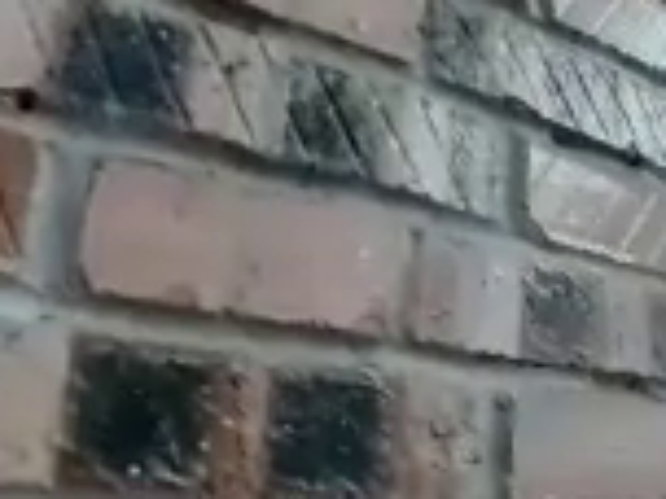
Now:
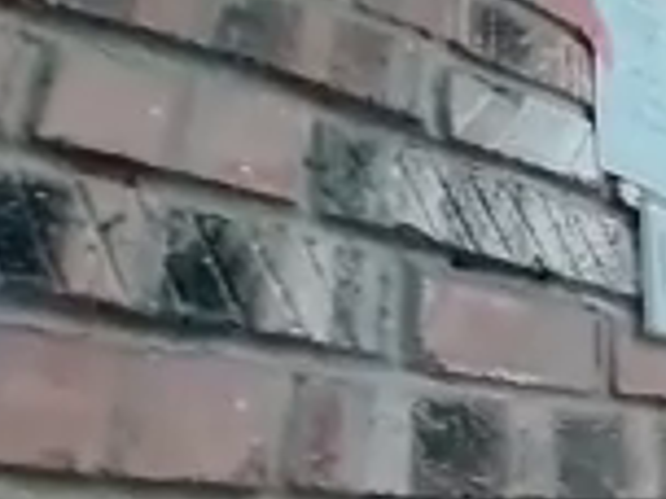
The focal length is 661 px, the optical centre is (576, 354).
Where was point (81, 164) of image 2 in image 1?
[202, 7]
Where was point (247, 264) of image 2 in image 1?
[367, 119]
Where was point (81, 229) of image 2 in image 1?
[204, 70]
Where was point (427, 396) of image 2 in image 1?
[534, 263]
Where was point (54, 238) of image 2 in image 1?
[178, 76]
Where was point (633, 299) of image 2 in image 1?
out of view
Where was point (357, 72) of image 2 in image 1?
out of view
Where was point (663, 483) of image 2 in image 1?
out of view
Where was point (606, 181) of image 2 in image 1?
out of view
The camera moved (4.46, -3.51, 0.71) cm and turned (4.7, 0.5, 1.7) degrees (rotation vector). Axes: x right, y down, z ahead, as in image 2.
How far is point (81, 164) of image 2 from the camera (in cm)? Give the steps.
Match in image 1: (202, 7)
Lens distortion: too large to triangulate
Estimated depth ≈ 21.4 cm
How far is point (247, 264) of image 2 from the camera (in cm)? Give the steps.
Match in image 1: (367, 119)
Lens distortion: too large to triangulate
Estimated depth ≈ 25.1 cm
